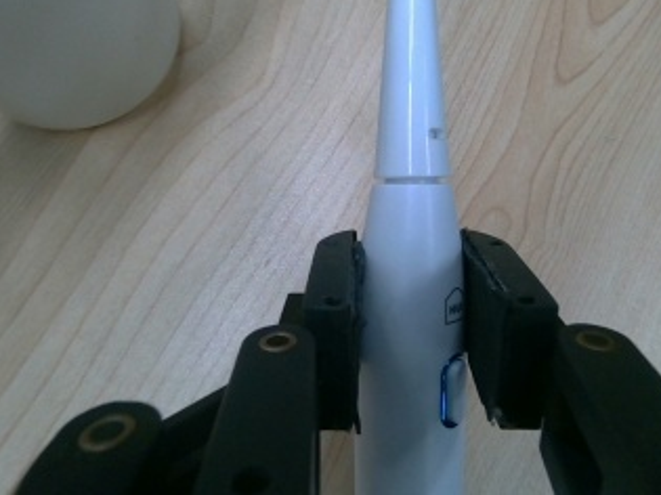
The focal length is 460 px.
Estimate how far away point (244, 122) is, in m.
0.153
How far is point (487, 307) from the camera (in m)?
0.083
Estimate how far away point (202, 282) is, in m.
0.144
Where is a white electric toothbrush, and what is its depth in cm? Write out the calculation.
Location: (408, 443)
Endpoints: (363, 242), (460, 244)
Span in the image = √((460 - 363)² + (244 - 242)²) = 97 px
Actual span ≈ 2.0 cm
Distance from the camera = focal length · actual span / span in the image = 460 · 2.0 / 97 = 9.5 cm
